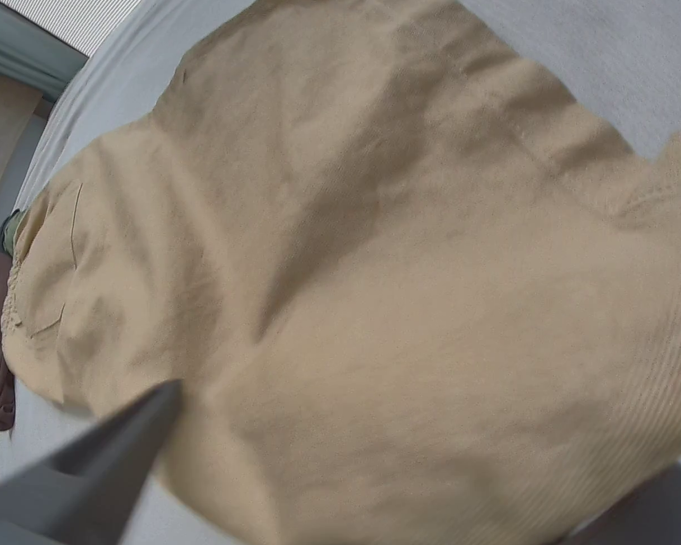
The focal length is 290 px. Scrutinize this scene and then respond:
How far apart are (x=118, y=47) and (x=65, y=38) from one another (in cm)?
79.2

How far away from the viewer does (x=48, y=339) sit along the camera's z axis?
0.158 meters

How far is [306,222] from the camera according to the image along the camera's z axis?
0.100 m

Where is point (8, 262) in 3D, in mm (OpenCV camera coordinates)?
(-560, 3, 289)

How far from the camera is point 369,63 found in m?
0.104

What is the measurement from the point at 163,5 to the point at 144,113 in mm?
358

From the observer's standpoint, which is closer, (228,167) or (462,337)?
(462,337)

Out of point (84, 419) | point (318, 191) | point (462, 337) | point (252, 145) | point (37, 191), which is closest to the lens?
point (462, 337)

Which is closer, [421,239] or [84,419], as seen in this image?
[421,239]

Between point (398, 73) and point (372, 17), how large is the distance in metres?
0.048

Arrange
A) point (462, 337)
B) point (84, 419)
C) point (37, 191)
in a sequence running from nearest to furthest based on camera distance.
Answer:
point (462, 337) < point (84, 419) < point (37, 191)

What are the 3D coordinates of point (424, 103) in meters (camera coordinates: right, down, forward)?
(0.032, -0.058, 0.094)

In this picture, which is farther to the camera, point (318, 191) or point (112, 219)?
point (112, 219)

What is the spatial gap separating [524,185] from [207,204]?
12.8 cm

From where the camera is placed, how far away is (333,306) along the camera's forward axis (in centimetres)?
9.3

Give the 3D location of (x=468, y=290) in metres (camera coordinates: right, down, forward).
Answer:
(0.035, 0.005, 0.079)

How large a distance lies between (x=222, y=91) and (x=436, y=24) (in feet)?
0.380

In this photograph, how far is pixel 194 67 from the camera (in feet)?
0.468

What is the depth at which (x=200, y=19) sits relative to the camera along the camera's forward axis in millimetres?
205

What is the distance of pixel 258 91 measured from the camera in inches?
4.85

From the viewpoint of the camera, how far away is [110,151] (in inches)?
6.14

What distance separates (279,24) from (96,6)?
1.271 metres

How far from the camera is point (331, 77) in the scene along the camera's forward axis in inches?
4.27
